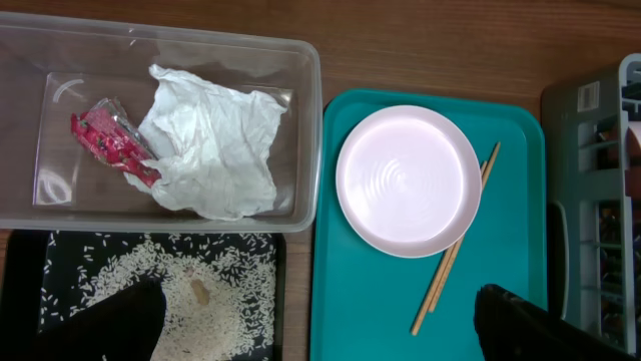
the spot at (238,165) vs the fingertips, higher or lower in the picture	higher
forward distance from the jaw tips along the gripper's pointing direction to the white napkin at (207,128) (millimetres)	291
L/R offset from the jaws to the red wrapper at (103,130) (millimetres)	left 233
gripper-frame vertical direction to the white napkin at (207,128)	down
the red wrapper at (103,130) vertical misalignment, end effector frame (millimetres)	down 31
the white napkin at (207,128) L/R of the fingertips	left
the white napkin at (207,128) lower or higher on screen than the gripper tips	higher
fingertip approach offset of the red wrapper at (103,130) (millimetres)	260
